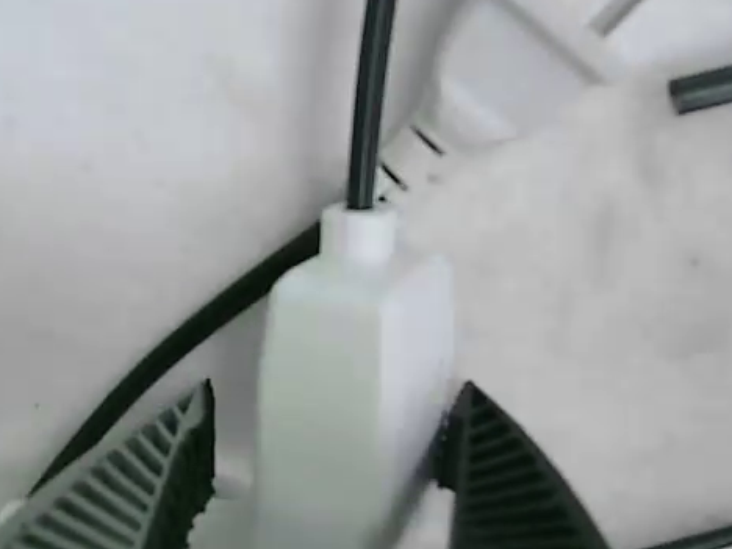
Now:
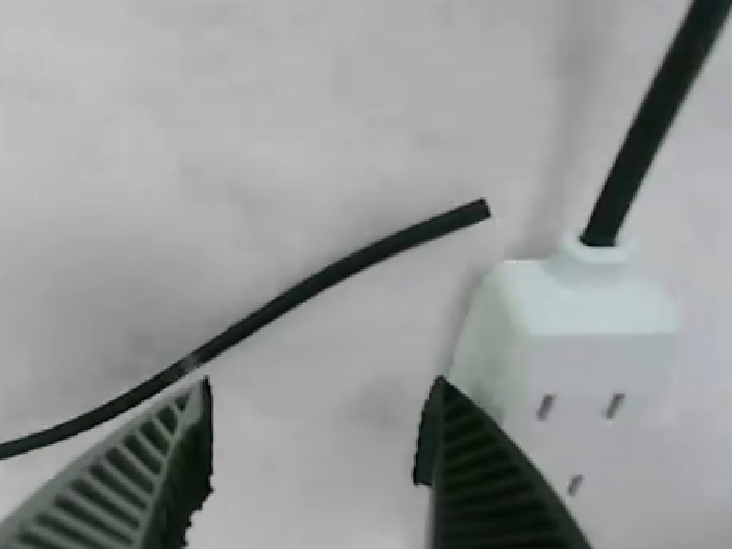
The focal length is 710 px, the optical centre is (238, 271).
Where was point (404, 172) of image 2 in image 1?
out of view
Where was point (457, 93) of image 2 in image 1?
out of view
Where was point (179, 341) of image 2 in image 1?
[651, 535]
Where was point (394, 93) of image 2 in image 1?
out of view
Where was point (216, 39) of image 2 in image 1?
out of view
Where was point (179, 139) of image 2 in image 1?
out of view
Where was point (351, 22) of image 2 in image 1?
out of view
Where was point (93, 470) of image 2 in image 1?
on the gripper
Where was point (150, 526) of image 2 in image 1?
on the gripper
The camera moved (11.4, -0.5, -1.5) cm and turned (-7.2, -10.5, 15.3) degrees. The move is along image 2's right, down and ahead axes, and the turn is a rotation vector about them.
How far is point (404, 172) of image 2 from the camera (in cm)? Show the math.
Match in image 1: out of view, so can't triangulate
Depth by eye ≈ 10.9 cm
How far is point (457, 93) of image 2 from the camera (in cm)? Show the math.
Match in image 1: out of view, so can't triangulate
Depth by eye ≈ 10.1 cm
